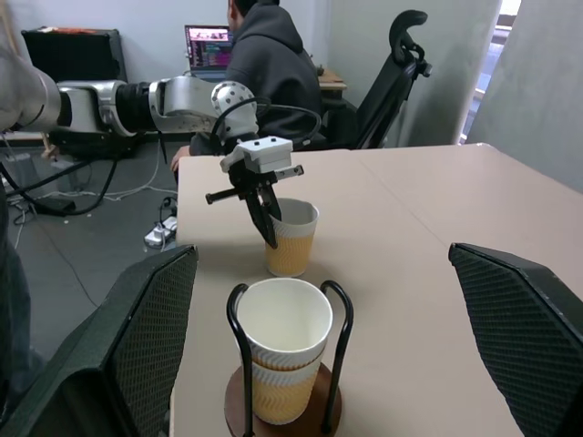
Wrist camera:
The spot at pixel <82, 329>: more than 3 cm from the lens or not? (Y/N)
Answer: Y
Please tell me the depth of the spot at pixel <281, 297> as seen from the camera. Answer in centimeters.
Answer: Approximately 29.2 cm.
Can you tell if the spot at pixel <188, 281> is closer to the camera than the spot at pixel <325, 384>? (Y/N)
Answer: Y
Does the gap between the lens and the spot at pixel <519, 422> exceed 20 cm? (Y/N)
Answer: N
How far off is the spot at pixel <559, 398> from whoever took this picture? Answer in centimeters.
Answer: That's 6.4 cm.
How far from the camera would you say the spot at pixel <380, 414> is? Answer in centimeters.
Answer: Maybe 31.5 cm.
